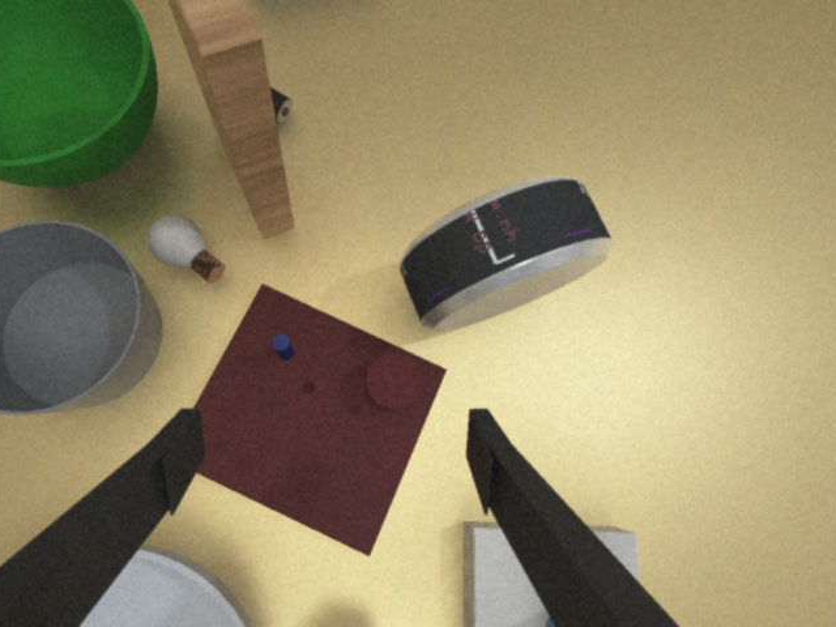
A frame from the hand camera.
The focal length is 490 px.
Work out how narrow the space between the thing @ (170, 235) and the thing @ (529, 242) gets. ~8cm
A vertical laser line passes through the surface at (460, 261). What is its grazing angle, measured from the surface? ~46°
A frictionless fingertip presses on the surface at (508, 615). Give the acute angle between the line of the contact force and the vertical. ~0°
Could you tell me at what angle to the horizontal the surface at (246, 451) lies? ~0°
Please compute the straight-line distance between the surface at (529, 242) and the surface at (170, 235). ~16cm
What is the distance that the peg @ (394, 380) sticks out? ~2cm
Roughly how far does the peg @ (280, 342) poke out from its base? ~3cm
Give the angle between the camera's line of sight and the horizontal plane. ~72°
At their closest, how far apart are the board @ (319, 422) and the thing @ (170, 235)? ~2cm
